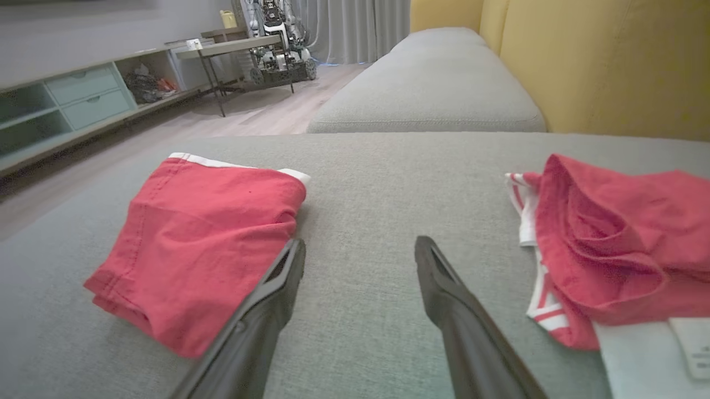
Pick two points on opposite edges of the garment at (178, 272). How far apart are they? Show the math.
Real size ≈ 14.5 cm
Edge pixels: (143, 331), (242, 166)
Size in pixels = √((242 - 143)² + (331 - 166)²) = 192 px
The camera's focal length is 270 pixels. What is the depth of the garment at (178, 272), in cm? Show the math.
Distance = focal length × real size / size in pixels = 270 × 14.5 / 192 = 20.4 cm
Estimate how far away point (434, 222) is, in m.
0.240
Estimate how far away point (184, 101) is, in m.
2.561
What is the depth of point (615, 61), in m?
0.410
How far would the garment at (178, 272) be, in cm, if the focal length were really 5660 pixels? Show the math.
Distance = focal length × real size / size in pixels = 5660 × 14.5 / 192 = 427.4 cm
